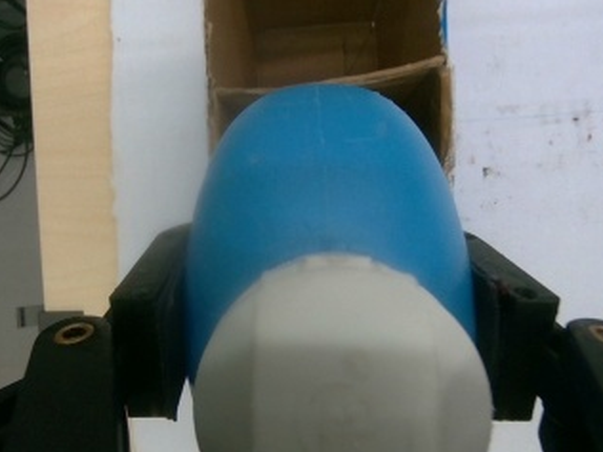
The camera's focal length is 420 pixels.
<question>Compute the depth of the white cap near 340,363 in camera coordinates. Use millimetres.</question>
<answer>Its depth is about 53 millimetres.</answer>
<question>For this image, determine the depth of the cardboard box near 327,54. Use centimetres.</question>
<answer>It's 32.9 centimetres away.</answer>
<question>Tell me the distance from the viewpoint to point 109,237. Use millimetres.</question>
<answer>It's 366 millimetres away.</answer>
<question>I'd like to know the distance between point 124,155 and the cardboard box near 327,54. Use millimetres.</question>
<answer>It comes to 190 millimetres.</answer>
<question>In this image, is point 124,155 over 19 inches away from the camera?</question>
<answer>Nope</answer>
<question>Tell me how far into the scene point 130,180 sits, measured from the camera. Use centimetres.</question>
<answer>Approximately 35.0 centimetres.</answer>
